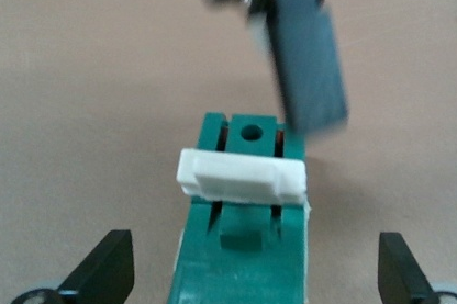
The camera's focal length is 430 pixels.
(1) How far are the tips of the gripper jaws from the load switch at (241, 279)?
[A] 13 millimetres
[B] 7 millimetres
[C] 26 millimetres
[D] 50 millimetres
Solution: C
